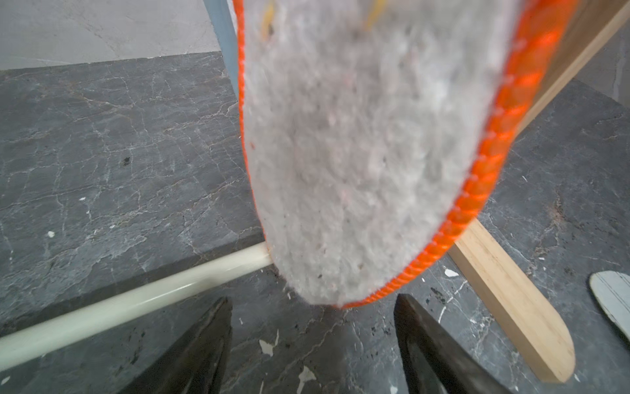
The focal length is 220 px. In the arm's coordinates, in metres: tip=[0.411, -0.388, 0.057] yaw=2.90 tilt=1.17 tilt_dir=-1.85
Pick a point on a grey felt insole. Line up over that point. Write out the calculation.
Grey felt insole: at (358, 153)
Spot straight below the gripper: (309, 330)
Offset right in the picture ≈ 0.004 m
Offset up in the picture ≈ 0.016 m
Picture right, in the arm's axes = (cos(yaw), sin(yaw)) = (cos(2.90), sin(2.90)) = (-0.971, 0.239)
Picture up, in the arm's axes = (-sin(yaw), cos(yaw)) = (-0.239, -0.971)
Move = offset right × picture right + offset up × picture up = 0.004 × (-0.971, 0.239) + 0.016 × (-0.239, -0.971) = (-0.008, -0.015) m
New position = tip + move = (0.411, -0.388) + (-0.008, -0.015) = (0.403, -0.403) m
Distance to move = √((-0.008)² + (-0.015)²) = 0.017 m
Lined up already (within 0.02 m)? 0.017 < 0.02, so yes
